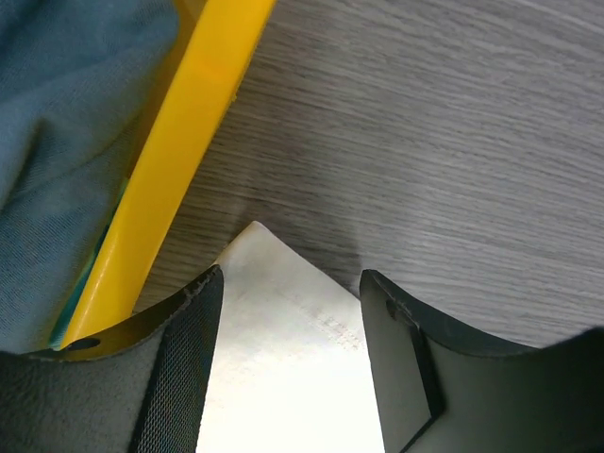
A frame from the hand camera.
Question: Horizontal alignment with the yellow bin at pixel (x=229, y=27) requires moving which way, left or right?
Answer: left

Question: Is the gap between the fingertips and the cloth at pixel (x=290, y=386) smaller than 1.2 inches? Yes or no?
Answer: no

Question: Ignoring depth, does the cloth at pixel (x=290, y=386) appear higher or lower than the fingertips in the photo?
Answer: lower

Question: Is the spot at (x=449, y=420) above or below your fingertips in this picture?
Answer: below

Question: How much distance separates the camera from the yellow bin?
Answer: 3.7 inches

